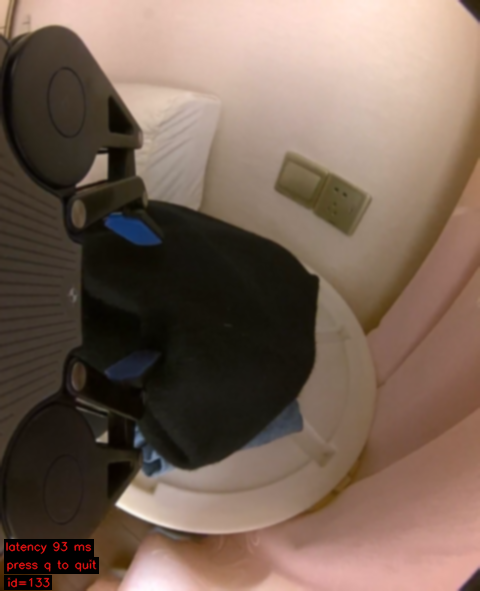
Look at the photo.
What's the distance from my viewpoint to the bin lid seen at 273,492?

around 0.249 metres

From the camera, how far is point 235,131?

around 0.542 metres

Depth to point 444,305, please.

around 0.237 metres

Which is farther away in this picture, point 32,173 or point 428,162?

point 428,162

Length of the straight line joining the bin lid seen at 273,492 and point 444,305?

around 0.286 metres

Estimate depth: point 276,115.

around 0.468 metres

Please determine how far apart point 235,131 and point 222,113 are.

around 0.056 metres

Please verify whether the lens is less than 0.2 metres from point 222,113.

no

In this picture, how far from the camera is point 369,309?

around 0.533 metres

